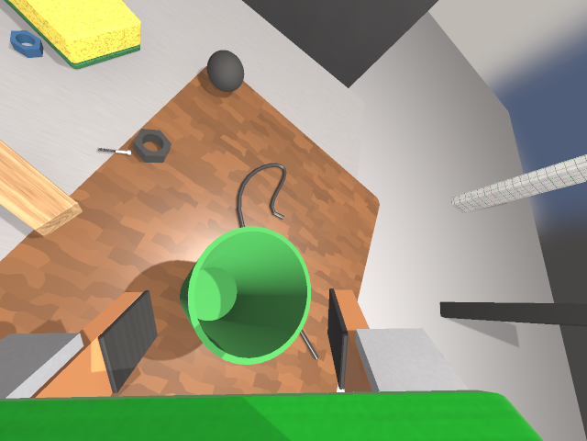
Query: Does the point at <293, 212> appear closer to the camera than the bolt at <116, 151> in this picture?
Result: No
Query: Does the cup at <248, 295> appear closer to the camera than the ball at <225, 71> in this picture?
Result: Yes
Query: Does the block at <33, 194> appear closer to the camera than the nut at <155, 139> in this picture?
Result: Yes
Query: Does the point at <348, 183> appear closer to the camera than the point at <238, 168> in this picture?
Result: No
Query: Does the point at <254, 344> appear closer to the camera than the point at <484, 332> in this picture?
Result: Yes
